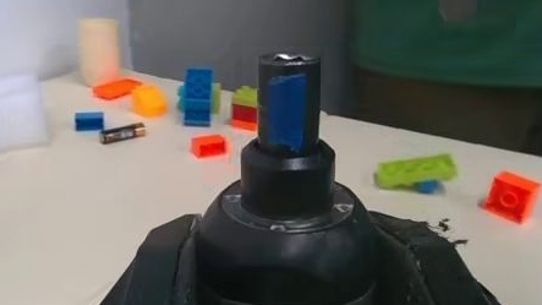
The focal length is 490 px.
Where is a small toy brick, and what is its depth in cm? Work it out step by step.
Position in the image: (513, 196)
Opposite edges: (504, 218), (520, 177)
Apparent span = sqrt((520 - 504)^2 + (218 - 177)^2) = 44 px
Physical span: about 3.6 cm
Distance from the camera = focal length * physical span / apparent span = 490 * 3.6 / 44 = 40.1 cm
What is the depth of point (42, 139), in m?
0.498
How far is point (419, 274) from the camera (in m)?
0.072
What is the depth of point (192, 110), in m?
0.547
